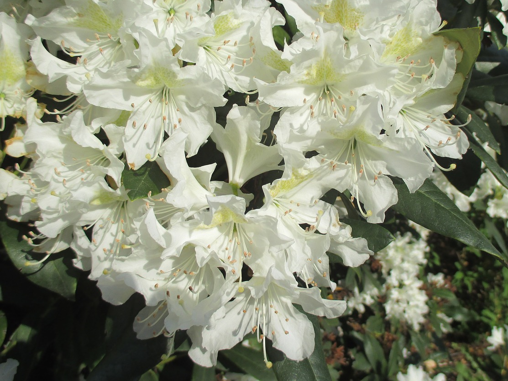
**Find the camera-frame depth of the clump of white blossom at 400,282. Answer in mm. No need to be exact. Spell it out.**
six hundred forty-three millimetres

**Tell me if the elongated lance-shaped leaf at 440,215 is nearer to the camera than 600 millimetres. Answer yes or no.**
yes

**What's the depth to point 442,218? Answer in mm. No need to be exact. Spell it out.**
three hundred ten millimetres

